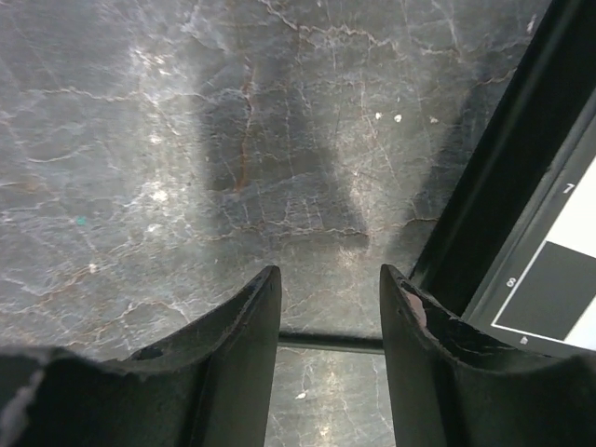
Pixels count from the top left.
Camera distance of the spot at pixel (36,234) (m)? About 0.144 metres.
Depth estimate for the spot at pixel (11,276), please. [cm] Estimated at 14.9 centimetres.
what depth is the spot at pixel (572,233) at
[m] Roughly 0.125 metres from the viewpoint.
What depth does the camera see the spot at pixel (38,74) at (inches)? Approximately 4.9 inches.
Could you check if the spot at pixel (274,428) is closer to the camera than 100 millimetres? no
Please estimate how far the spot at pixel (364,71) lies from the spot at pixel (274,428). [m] I get 0.167 metres.
